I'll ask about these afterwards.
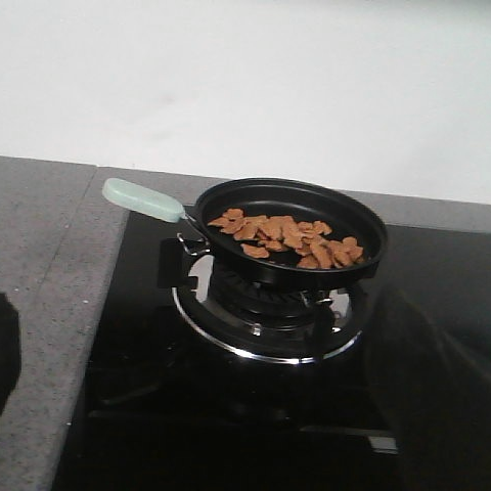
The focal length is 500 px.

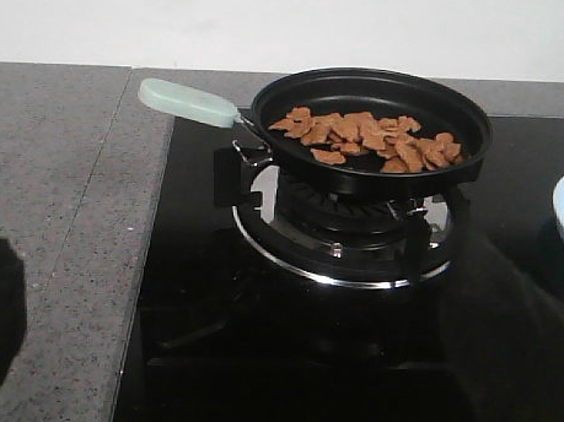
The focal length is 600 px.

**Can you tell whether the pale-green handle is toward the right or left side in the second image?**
left

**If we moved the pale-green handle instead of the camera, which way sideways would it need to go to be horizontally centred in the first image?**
right

